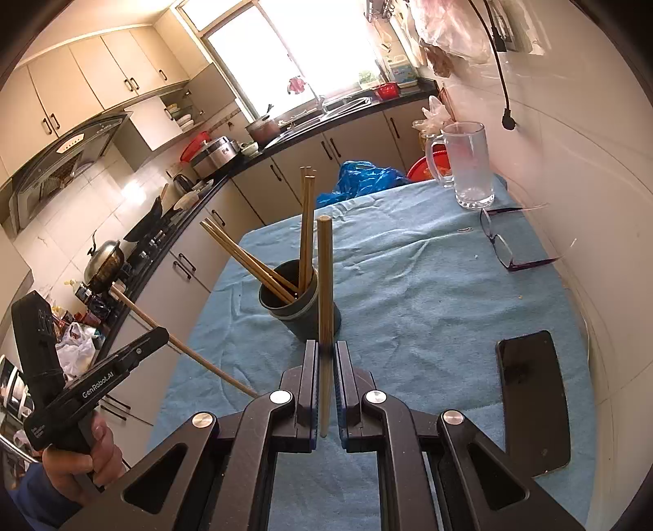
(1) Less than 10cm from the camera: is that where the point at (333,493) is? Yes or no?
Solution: no
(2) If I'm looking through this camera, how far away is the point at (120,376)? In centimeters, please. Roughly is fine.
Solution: The depth is 13cm.
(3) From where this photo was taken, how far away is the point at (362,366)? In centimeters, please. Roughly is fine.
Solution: The point at (362,366) sits about 30cm away.
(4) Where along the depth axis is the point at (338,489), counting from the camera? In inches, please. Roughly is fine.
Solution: Roughly 8in from the viewpoint.
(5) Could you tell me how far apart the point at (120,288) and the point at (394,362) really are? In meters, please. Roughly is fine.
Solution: They're about 1.18m apart.
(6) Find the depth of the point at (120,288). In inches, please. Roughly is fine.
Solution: Roughly 35in from the viewpoint.
